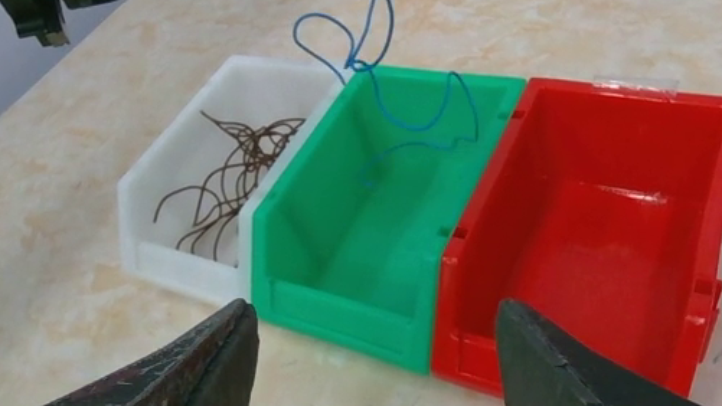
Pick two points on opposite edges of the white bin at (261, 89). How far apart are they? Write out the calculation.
Real size ≈ 18.5 cm
Opposite edges: (163, 287), (264, 58)
Size in the image = √((264 - 163)² + (287 - 58)²) = 250 px
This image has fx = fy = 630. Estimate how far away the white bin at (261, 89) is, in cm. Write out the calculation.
Distance from the camera = focal length · real size / size in the image = 630 · 18.5 / 250 = 46.6 cm
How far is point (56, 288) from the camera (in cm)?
48.9
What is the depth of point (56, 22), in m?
0.237
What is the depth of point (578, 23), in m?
0.528
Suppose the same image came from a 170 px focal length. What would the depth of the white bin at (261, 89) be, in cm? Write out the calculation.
Distance from the camera = focal length · real size / size in the image = 170 · 18.5 / 250 = 12.6 cm
